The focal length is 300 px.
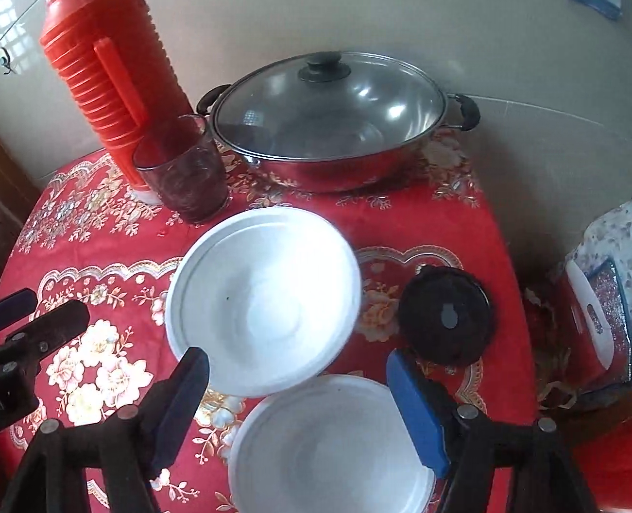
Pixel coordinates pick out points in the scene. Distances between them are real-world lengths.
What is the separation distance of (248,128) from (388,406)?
0.320m

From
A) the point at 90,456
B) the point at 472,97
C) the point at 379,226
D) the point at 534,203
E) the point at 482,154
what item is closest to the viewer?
the point at 90,456

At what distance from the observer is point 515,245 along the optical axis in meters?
0.778

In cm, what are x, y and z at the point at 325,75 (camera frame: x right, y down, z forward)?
(1.3, -19.0, 27.3)

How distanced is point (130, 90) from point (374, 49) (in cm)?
35.2

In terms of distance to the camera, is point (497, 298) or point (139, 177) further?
point (139, 177)

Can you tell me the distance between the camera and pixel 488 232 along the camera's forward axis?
27.0 centimetres

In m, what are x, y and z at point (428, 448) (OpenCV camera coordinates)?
(0.034, 0.055, 0.070)

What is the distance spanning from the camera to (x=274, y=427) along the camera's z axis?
6.94 inches

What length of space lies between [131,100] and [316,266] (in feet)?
0.757

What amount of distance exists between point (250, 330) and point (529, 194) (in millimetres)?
732

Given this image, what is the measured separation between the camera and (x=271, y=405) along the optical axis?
17.2 centimetres

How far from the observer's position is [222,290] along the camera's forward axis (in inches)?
10.17

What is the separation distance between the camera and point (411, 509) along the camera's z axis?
125mm

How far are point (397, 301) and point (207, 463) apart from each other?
21.2 cm

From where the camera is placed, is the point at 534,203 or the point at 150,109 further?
the point at 534,203

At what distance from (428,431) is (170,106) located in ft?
1.163

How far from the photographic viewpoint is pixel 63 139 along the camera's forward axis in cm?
45.4

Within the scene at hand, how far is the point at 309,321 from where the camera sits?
24.6 centimetres

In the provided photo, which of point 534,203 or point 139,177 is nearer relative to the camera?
point 139,177

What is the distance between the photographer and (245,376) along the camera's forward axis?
0.190m

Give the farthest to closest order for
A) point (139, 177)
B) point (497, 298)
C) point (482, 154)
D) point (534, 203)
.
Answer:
point (534, 203) > point (482, 154) > point (139, 177) > point (497, 298)

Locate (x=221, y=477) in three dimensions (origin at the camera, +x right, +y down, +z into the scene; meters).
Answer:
(-0.073, 0.176, 0.181)
